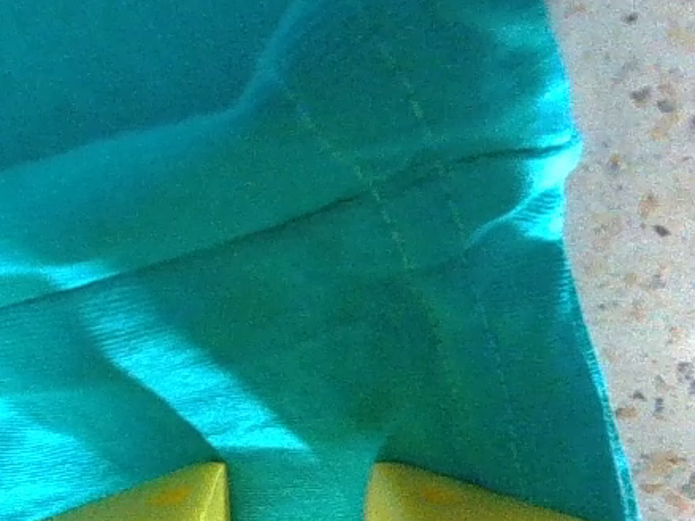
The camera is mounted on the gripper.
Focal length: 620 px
[request] What's the depth of the point at (116, 92) in this frame?
[reply] 7.5 centimetres.
[request] For this image, determine the depth of the point at (102, 293).
[reply] 8.2 centimetres.
[request] Let me know the depth of the point at (338, 320).
[reply] 8.4 centimetres.
[request] depth from camera for the point at (161, 288)
[reply] 8.2 centimetres.
[request] What is the depth value of the point at (399, 278)?
[reply] 8.1 centimetres.
